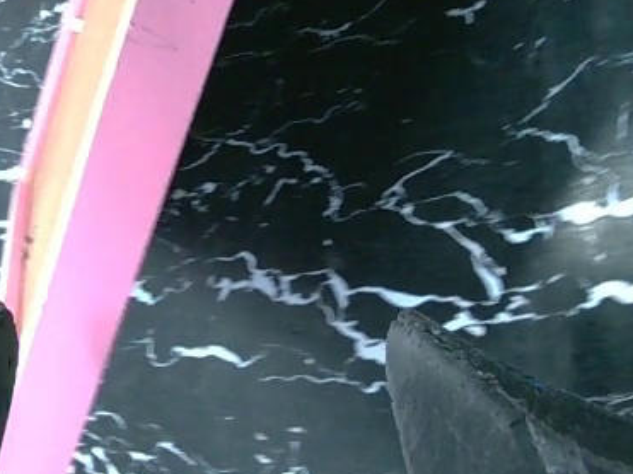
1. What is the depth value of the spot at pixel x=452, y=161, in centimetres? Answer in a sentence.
The spot at pixel x=452, y=161 is at a depth of 34.1 centimetres.
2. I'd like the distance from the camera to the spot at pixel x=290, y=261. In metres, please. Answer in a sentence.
The range from the camera to the spot at pixel x=290, y=261 is 0.385 metres.
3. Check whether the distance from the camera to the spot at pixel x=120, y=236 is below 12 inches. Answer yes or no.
yes
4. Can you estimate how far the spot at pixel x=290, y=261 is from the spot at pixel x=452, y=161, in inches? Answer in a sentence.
The Euclidean distance from the spot at pixel x=452, y=161 to the spot at pixel x=290, y=261 measures 3.9 inches.
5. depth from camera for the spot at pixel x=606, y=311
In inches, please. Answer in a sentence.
In camera coordinates, the spot at pixel x=606, y=311 has a depth of 12.2 inches.
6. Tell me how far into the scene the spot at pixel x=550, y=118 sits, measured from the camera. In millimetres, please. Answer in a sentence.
The spot at pixel x=550, y=118 is at a depth of 320 millimetres.
